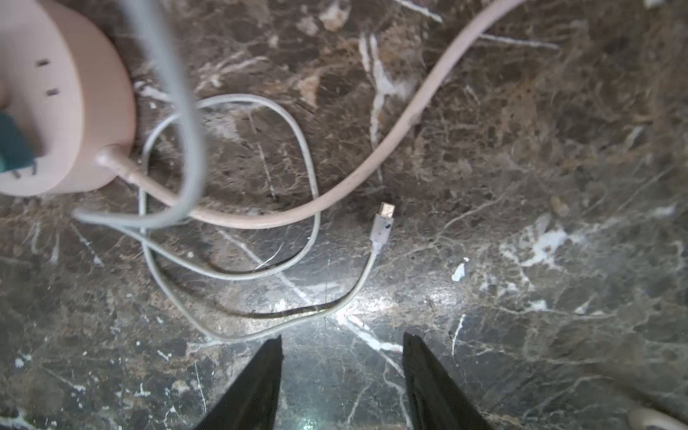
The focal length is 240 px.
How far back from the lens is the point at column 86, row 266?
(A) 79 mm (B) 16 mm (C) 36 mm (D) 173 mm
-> D
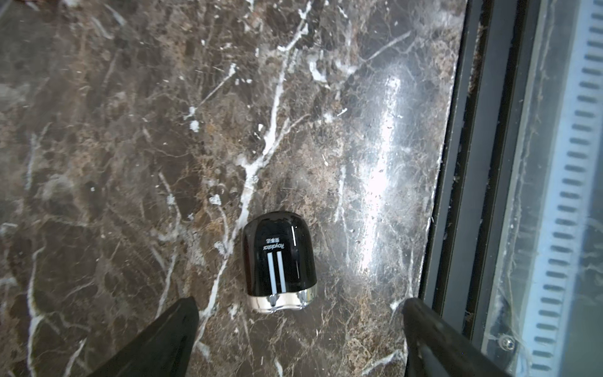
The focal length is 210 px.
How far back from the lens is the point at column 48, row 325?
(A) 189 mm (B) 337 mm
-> A
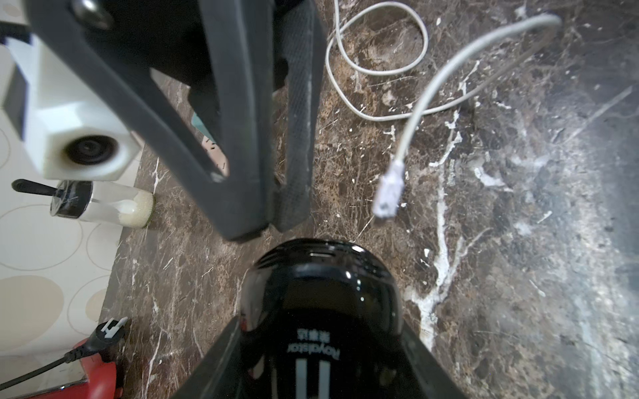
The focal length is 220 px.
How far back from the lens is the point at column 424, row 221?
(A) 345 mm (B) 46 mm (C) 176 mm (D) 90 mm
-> C
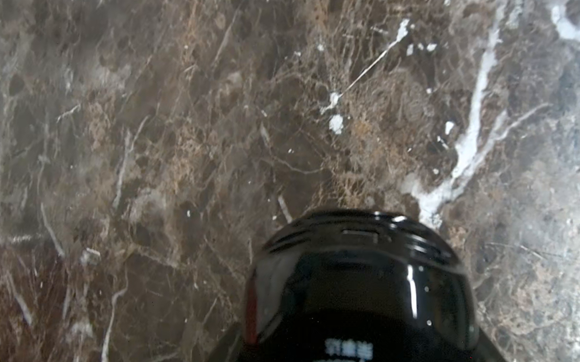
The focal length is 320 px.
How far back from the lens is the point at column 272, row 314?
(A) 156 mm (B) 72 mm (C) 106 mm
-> B
